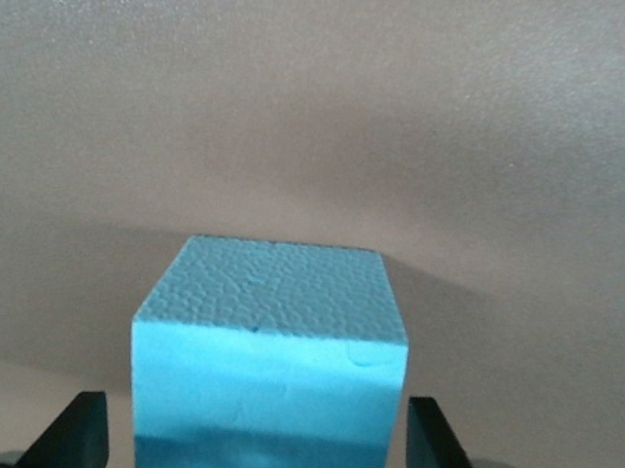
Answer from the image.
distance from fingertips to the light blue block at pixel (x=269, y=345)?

I estimate 62 millimetres.

